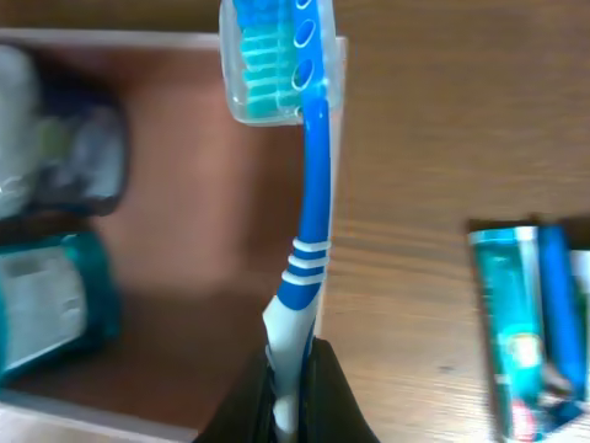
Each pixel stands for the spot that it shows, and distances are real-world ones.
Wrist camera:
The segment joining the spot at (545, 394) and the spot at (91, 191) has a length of 29.1 centimeters.
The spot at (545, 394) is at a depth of 23.3 centimeters.
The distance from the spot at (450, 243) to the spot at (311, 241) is 19.9 centimeters.
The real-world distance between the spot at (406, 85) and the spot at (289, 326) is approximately 22.0 centimeters.
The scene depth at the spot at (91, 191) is 23.6 centimeters.
